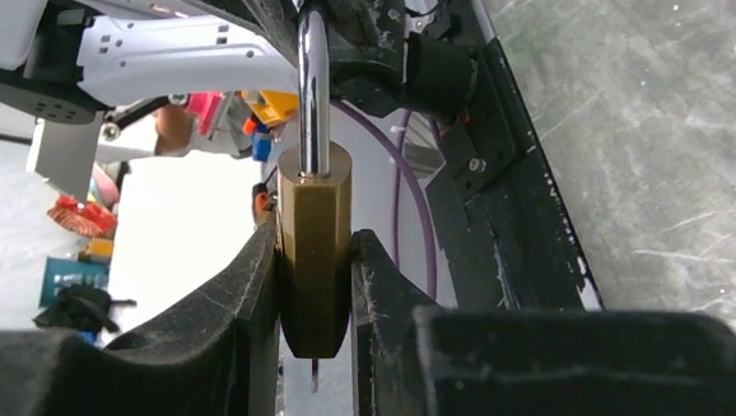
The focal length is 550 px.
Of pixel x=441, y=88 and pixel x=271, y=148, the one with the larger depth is pixel x=271, y=148.
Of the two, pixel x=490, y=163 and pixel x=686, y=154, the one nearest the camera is pixel x=686, y=154.
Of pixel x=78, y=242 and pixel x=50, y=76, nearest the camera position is pixel x=50, y=76.
